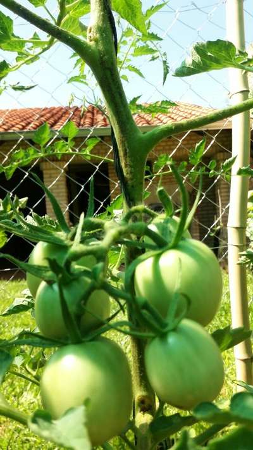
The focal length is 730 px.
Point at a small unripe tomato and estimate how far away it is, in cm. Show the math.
Pixel: (90, 385)
Opposite edges: (61, 347), (123, 428)
Apparent size = √((123 - 61)² + (428 - 347)²) = 102 px
Actual size ≈ 6.3 cm
Depth = focal length · actual size / apparent size = 730 · 6.3 / 102 = 45.1 cm
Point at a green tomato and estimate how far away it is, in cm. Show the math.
Pixel: (185, 366)
Opposite edges: (176, 327), (193, 407)
Apparent size = √((193 - 176)² + (407 - 327)²) = 82 px
Actual size ≈ 4.9 cm
Depth = focal length · actual size / apparent size = 730 · 4.9 / 82 = 43.6 cm
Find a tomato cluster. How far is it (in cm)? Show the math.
Pixel: (106, 361)
Opposite edges: (42, 397), (220, 271)
Apparent size = √((220 - 42)² + (397 - 271)²) = 218 px
Actual size ≈ 13.7 cm
Depth = focal length · actual size / apparent size = 730 · 13.7 / 218 = 45.9 cm
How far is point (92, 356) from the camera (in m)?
0.45
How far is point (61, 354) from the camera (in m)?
0.46
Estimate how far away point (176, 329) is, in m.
0.44
